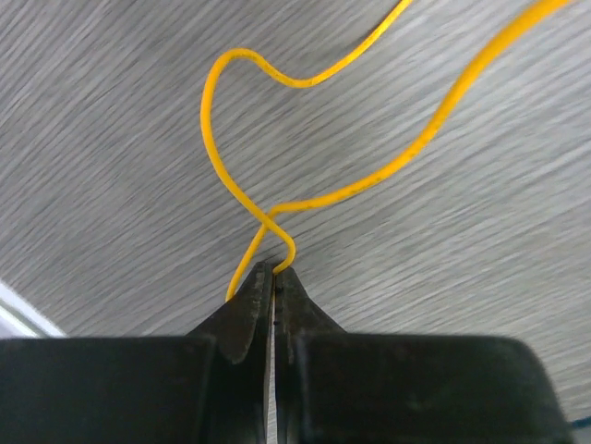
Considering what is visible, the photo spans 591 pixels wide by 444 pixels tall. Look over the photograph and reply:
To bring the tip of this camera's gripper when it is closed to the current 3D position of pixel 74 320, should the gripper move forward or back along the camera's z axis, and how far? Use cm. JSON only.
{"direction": "forward", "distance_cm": 2.7}

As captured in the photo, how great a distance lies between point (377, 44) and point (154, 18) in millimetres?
63

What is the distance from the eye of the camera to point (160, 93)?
12.2 centimetres

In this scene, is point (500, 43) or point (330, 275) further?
point (330, 275)

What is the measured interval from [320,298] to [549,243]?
8.1 cm

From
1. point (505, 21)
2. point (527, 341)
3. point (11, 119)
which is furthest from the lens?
point (527, 341)

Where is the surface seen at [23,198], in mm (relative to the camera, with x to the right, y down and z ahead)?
(-103, -9, 146)

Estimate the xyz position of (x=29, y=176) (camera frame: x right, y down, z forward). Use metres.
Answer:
(-0.097, -0.017, 0.141)

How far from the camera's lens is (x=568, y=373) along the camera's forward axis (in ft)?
0.533

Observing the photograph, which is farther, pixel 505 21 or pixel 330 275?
pixel 330 275

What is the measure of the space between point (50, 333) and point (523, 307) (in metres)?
0.204

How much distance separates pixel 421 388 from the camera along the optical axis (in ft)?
0.106

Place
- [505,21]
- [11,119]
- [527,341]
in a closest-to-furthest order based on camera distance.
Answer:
[505,21], [11,119], [527,341]

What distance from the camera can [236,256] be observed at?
0.490 feet

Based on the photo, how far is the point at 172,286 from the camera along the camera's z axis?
16.0cm

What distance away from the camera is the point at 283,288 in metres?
0.116

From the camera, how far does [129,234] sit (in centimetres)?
14.9

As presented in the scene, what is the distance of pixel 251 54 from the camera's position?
11.2 cm

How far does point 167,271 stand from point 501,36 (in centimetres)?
13.4

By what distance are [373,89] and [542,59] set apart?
44 mm

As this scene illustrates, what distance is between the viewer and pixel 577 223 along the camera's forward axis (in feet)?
0.429

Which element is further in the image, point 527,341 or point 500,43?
point 527,341

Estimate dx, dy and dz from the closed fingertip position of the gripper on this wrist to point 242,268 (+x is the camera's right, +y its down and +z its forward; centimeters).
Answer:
(-1.1, -0.1, 0.2)

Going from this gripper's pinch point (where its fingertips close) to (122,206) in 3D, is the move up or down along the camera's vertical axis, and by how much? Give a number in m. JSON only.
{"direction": "up", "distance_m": 0.024}

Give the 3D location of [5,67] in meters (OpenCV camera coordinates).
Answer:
(-0.092, -0.049, 0.122)

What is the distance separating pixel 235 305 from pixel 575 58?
110 millimetres

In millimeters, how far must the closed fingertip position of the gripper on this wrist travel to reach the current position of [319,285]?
19
